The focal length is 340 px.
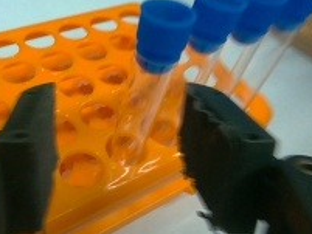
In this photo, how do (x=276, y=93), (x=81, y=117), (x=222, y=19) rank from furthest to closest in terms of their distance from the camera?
(x=276, y=93) → (x=81, y=117) → (x=222, y=19)

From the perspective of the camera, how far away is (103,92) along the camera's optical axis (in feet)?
0.555

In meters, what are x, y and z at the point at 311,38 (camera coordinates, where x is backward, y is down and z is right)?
(-0.323, -0.070, 0.133)

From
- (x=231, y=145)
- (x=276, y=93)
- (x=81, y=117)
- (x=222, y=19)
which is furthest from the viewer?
(x=276, y=93)

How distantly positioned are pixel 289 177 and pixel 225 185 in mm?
14

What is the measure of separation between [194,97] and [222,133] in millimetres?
20

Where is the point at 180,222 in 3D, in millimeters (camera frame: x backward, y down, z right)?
(-185, 55, 12)

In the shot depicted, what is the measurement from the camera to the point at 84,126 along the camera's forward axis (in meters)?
0.151

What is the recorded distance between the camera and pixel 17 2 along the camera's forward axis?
296 mm

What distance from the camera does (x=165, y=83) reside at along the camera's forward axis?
11.2 centimetres

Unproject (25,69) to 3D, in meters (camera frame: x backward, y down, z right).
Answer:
(-0.170, -0.026, -0.069)

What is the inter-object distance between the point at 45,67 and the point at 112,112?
46 millimetres

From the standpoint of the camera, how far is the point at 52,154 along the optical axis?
91 mm

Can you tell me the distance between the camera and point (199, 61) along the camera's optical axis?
126 millimetres

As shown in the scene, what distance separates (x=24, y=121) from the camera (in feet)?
0.256

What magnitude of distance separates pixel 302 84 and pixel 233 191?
0.791 ft

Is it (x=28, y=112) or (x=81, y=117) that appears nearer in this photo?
(x=28, y=112)

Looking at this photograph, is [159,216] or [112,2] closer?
[159,216]

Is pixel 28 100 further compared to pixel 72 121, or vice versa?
pixel 72 121

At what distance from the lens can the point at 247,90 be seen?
6.96 inches

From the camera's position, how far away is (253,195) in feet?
0.267

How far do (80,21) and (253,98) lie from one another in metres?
0.112
